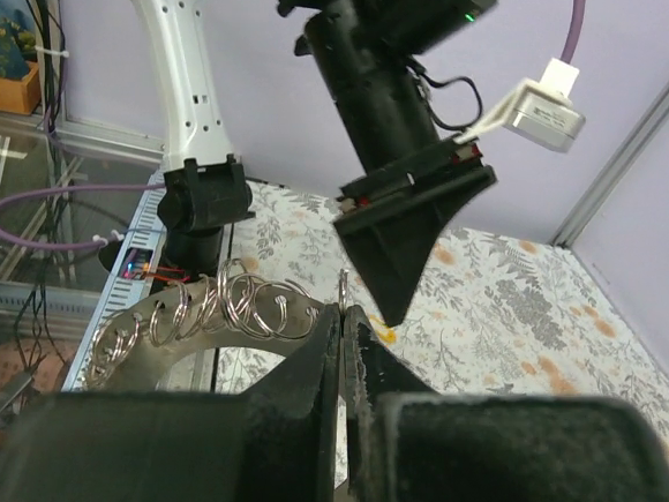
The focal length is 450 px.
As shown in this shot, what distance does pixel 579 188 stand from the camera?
3.079 ft

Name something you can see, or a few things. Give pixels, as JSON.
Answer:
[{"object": "keyring", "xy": [233, 305]}]

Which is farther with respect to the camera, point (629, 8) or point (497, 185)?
point (497, 185)

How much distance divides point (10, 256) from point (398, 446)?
0.596 m

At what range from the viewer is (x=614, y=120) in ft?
2.765

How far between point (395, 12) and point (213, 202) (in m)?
0.294

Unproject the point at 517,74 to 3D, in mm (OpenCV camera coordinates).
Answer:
(316, -305, 772)

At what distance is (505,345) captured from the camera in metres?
0.643

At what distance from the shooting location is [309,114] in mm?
789

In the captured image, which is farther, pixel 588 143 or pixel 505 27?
pixel 588 143

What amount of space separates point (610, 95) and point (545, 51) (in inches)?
6.63

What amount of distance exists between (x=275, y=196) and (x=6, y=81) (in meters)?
0.425

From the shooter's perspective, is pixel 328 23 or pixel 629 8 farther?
pixel 629 8

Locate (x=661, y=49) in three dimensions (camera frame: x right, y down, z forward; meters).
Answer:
(0.566, -0.349, 0.762)

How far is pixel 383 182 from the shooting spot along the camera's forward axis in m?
0.274

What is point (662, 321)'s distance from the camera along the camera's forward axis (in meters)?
0.757

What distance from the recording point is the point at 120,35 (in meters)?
0.678

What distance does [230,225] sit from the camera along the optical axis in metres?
0.664
